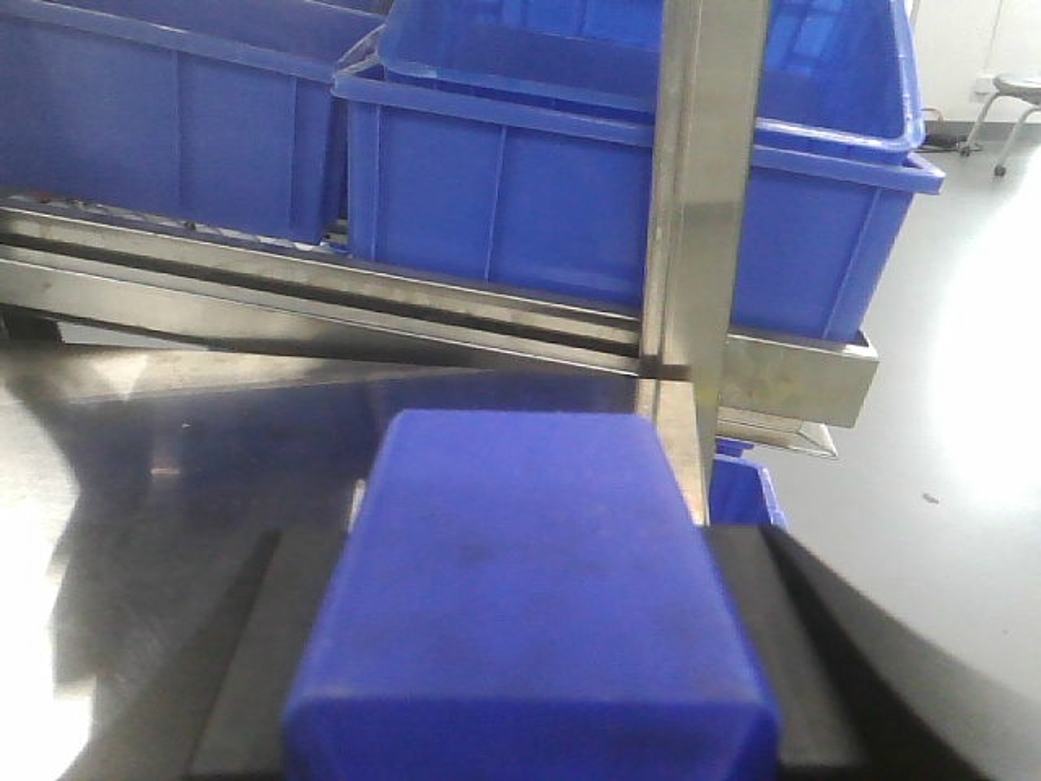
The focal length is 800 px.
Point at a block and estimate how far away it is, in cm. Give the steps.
Location: (521, 651)
Edge pixels: (326, 595), (727, 595)
Apparent size = 727 − 326 = 401 px
Actual size ≈ 4.1 cm
Depth = focal length × actual size ÷ apparent size = 800 × 4.1 ÷ 401 = 8.2 cm
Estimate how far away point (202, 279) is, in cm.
66.9
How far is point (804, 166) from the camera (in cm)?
57.0
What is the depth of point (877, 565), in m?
1.46
